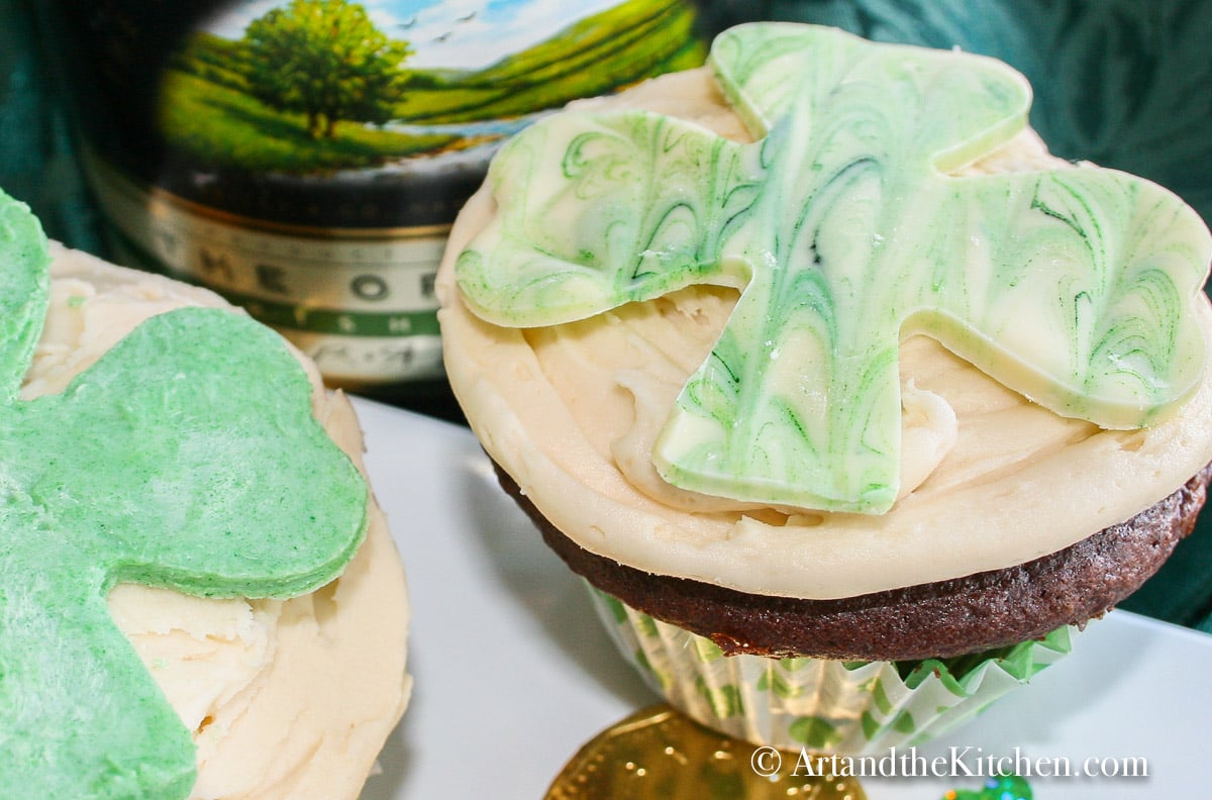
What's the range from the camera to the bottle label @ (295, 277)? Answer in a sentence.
In this image, the depth of the bottle label @ (295, 277) is roughly 26.6 cm.
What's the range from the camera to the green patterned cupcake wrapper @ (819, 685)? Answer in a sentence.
In this image, the depth of the green patterned cupcake wrapper @ (819, 685) is roughly 23.2 cm.
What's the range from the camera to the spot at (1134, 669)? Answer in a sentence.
In this image, the depth of the spot at (1134, 669) is roughly 24.6 cm.
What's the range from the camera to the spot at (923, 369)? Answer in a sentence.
In this image, the depth of the spot at (923, 369) is roughly 20.9 cm.
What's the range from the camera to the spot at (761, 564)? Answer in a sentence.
In this image, the depth of the spot at (761, 564) is roughly 20.0 cm.
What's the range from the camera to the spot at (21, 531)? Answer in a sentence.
In this image, the depth of the spot at (21, 531) is roughly 19.4 cm.
